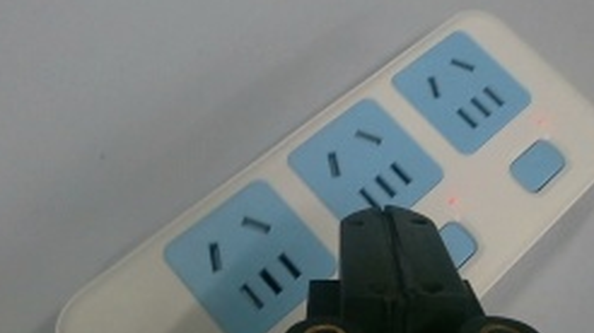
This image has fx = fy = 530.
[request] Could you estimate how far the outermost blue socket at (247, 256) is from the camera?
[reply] 0.139 m
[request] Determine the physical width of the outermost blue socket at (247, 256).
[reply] 0.033 m
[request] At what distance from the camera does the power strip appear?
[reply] 0.159 m
